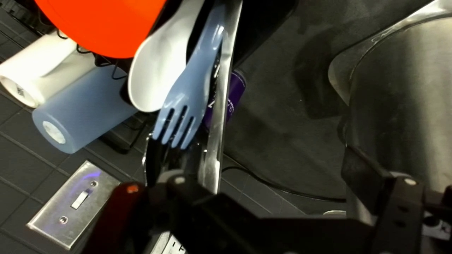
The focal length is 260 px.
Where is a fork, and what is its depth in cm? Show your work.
Position in the image: (192, 84)
Endpoints: (167, 143), (222, 33)
Apparent size = sqrt((222 - 167)^2 + (143 - 33)^2) = 123 px
Real size ≈ 8.3 cm
Distance from the camera = focal length * real size / apparent size = 260 * 8.3 / 123 = 17.5 cm
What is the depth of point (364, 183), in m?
0.137
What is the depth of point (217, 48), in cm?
17.4
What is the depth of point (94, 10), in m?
0.277
